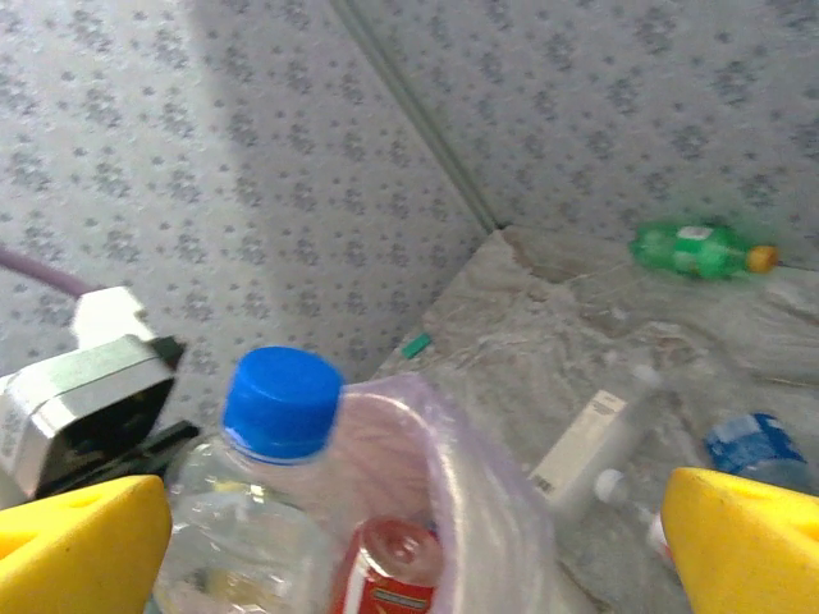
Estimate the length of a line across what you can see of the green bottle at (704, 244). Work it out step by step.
Real size ≈ 6.6 cm
Endpoints: (704, 223), (704, 279)
Apparent size = 279 − 223 = 56 px
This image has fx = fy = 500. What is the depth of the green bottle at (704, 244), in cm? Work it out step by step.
Depth = focal length × real size ÷ apparent size = 500 × 6.6 ÷ 56 = 58.9 cm
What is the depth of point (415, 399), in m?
0.308
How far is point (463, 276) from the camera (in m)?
0.906
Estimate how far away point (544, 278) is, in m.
0.782
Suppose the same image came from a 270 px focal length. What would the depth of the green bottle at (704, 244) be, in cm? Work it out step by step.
Depth = focal length × real size ÷ apparent size = 270 × 6.6 ÷ 56 = 31.8 cm
